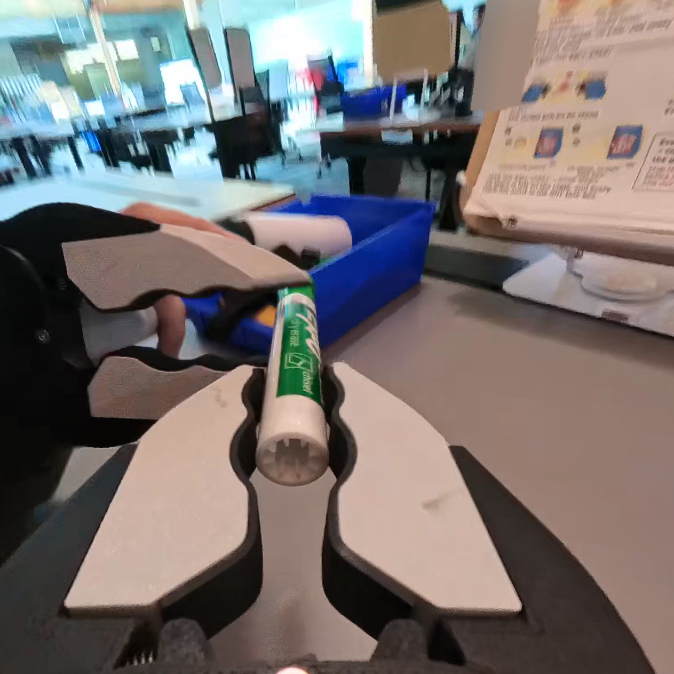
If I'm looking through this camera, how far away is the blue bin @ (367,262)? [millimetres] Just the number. 506
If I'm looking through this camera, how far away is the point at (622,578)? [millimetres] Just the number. 251
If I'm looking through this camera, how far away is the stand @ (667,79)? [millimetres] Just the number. 435
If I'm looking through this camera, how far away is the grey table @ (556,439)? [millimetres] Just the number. 353
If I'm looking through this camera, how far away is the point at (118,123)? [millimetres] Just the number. 4140
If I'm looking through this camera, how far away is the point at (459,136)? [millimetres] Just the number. 1992
